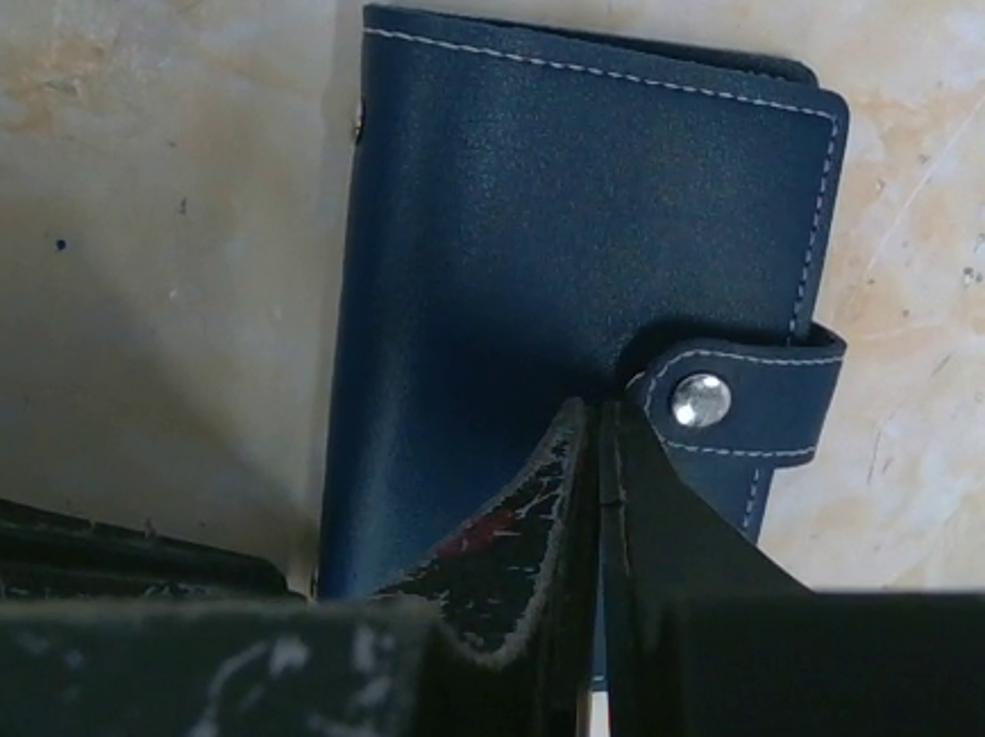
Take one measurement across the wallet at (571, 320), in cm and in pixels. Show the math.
Physical span ≈ 8.1 cm
Endpoints: (342, 301), (844, 344)
Span in pixels = √((844 - 342)² + (344 - 301)²) = 504 px
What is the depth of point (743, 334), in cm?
15.5
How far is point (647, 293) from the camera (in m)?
0.148
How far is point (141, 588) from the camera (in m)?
0.125
